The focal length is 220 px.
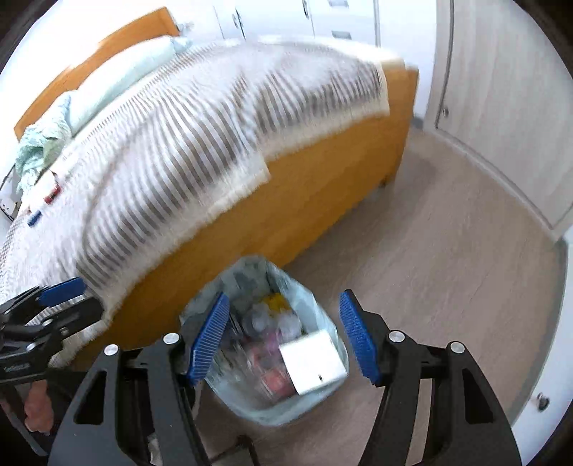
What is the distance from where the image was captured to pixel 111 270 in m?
0.214

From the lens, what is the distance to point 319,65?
0.949ft

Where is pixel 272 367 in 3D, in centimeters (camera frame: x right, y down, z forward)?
(-2.6, 26.5, 39.5)

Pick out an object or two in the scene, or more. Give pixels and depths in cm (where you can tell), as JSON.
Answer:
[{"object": "checked cover", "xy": [179, 143], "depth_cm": 22.5}, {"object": "white box", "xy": [312, 362], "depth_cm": 26.4}, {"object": "bed", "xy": [304, 200], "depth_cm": 41.6}, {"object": "pale green patterned trash bag", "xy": [308, 305], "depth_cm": 34.6}, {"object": "dark cable", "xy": [243, 440]}]

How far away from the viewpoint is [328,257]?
2.022ft

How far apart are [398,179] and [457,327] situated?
0.549m

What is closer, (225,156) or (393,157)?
(225,156)

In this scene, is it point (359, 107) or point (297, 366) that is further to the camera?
point (359, 107)

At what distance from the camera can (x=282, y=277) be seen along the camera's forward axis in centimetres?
36.4

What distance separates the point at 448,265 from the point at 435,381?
2.101 feet

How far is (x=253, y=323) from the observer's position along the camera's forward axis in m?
0.465

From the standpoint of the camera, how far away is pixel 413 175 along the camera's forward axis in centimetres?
72.1

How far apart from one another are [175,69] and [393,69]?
0.764 metres

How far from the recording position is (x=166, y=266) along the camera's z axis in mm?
280

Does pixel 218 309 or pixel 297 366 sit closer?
pixel 218 309

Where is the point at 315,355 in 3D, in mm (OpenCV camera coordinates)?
(41, 160, 270)

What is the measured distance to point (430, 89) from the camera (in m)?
0.658

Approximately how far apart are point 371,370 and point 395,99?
1.703 ft
